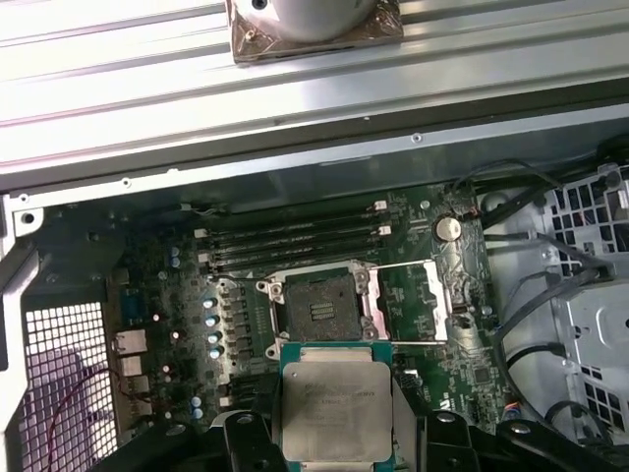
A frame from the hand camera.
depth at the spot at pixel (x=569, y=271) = 0.317 m
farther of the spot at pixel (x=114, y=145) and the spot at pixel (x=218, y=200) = the spot at pixel (x=114, y=145)
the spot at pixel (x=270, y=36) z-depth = 0.356 m
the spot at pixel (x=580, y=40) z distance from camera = 0.353 m
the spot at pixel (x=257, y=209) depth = 0.329 m
